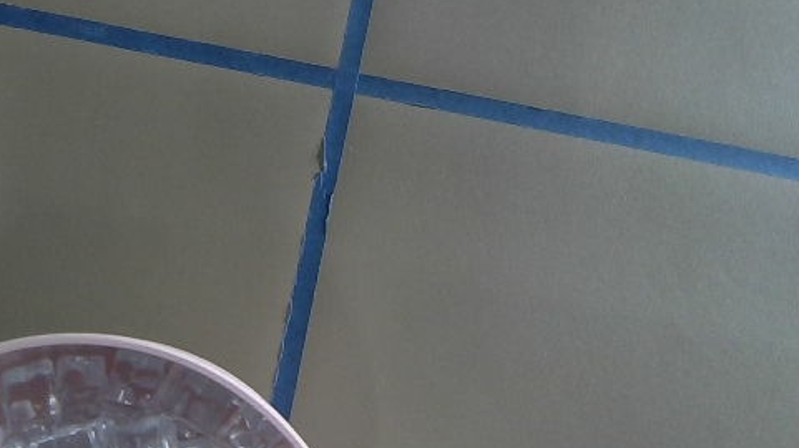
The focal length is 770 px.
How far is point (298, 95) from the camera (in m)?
0.361
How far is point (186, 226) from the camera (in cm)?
35.7
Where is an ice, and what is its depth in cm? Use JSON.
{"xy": [25, 385], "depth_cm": 30.2}
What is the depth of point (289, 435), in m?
0.257
